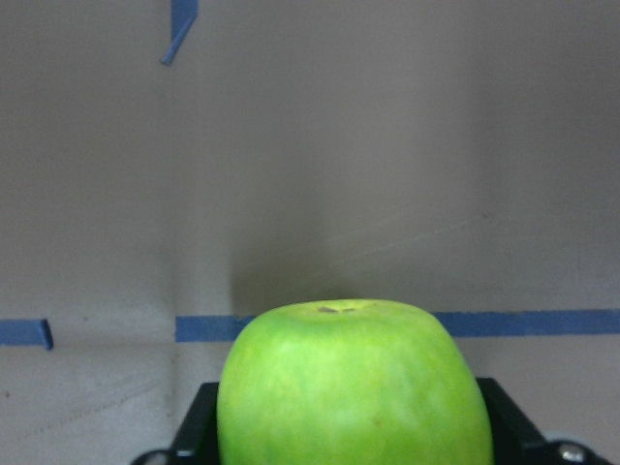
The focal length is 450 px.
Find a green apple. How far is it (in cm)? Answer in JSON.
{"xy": [353, 387], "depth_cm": 11.4}
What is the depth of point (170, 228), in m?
0.17
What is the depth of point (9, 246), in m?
0.17
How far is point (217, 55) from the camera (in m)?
0.17
